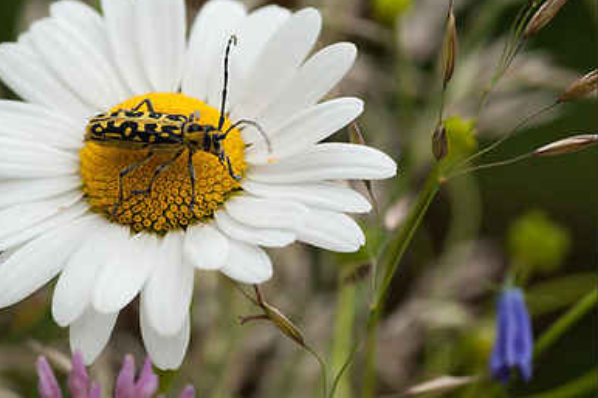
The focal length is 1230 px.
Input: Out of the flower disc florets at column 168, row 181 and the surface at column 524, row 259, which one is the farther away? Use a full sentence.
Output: Between the surface at column 524, row 259 and the flower disc florets at column 168, row 181, the one that lies farther from the camera is the surface at column 524, row 259.
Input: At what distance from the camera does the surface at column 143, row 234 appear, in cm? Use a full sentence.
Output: The z-distance from the camera to the surface at column 143, row 234 is 12.1 centimetres.
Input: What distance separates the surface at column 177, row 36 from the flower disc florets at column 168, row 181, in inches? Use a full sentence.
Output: As the crow flies, the surface at column 177, row 36 to the flower disc florets at column 168, row 181 is 0.8 inches.
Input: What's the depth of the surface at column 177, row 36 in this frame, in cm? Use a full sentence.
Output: The range from the camera to the surface at column 177, row 36 is 13.6 centimetres.
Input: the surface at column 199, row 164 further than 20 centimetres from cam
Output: Nope.
